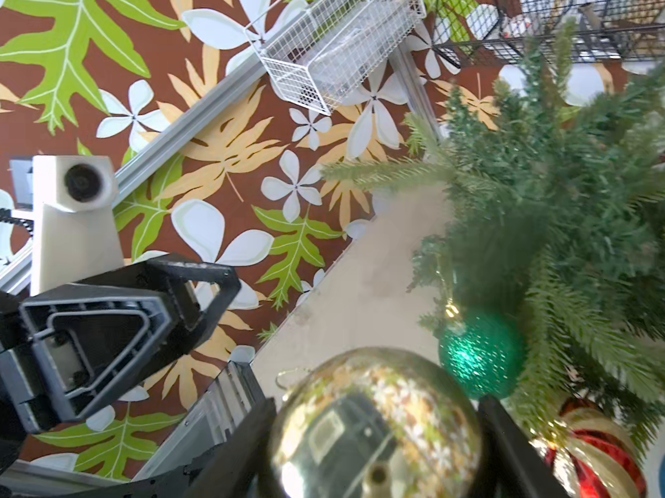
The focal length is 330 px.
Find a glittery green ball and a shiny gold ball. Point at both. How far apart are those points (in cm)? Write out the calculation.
Glittery green ball: at (484, 352), depth ≈ 20.4 cm
Shiny gold ball: at (375, 441), depth ≈ 6.4 cm
Difference across the image ≈ 7.6 cm
Depth difference = 20.4 - 6.4 = 14.0 cm
Total distance = √(difference across the image² + depth difference²) = √(7.6² + 14.0²) = 15.9 cm
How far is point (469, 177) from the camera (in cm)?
26.0
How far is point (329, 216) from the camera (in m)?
0.808
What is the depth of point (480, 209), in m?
0.227
